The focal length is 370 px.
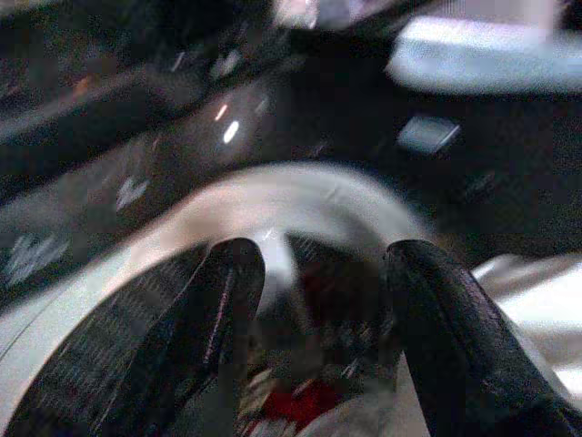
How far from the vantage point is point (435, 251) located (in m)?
0.086

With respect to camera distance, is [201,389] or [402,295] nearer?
[201,389]

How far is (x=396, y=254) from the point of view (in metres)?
0.095

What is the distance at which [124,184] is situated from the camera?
0.306m

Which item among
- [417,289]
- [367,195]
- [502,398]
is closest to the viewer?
[502,398]

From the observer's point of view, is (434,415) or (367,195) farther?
(367,195)

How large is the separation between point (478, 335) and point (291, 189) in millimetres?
334

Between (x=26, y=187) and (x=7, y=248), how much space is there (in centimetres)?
6.2

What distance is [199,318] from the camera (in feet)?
0.221

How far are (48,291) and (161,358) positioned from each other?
352 millimetres

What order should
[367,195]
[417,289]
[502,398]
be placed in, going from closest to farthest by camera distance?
[502,398] → [417,289] → [367,195]

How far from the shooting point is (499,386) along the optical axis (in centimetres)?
5.5

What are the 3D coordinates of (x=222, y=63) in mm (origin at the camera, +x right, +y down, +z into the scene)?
(-56, -120, 285)

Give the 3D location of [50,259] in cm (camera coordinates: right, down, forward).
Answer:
(-20.9, 3.5, 31.6)

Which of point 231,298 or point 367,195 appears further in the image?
point 367,195

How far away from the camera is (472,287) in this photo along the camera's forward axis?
0.235 ft

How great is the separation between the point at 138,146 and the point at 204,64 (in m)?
0.082

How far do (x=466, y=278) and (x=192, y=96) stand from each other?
0.878 ft

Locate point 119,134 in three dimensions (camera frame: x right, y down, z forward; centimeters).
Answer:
(-13.2, -6.3, 27.8)

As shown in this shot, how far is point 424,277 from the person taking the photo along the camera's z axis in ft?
0.255

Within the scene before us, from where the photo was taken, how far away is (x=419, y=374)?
7.5cm

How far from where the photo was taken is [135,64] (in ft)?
0.837

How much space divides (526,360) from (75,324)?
39.1 cm
